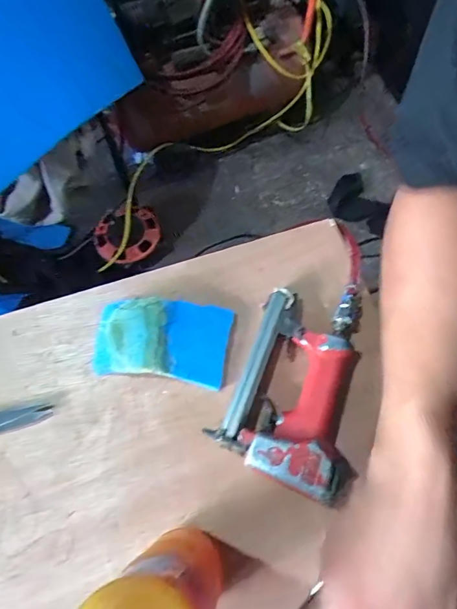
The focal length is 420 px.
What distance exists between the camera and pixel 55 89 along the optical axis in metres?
0.932

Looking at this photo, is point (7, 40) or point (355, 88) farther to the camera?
point (355, 88)

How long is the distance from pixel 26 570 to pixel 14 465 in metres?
0.105

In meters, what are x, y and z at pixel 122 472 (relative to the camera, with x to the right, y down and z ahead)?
(-0.115, 0.183, 0.455)

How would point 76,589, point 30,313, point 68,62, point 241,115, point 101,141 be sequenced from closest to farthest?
point 76,589 < point 30,313 < point 68,62 < point 101,141 < point 241,115

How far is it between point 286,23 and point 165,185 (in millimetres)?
588

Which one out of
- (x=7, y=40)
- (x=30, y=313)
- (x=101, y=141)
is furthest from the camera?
(x=101, y=141)

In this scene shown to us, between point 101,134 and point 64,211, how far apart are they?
0.310m

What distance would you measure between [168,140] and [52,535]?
1.195 meters

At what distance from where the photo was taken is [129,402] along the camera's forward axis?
48.3 cm

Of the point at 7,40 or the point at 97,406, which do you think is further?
the point at 7,40

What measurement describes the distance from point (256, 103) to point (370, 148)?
415 mm

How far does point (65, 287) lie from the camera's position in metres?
1.337

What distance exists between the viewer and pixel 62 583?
42.3 cm

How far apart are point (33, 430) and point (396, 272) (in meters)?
0.420

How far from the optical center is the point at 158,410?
18.82 inches

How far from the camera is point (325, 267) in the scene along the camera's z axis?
1.751ft

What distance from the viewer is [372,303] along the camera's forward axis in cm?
50.3

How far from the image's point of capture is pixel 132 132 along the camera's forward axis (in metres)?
1.248

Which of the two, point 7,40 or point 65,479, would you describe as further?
point 7,40

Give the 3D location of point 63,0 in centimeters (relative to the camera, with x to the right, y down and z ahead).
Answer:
(-26.9, -49.5, 67.9)

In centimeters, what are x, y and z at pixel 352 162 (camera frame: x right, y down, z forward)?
(42.1, -48.3, 142.0)

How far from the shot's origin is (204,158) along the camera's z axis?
4.579 feet
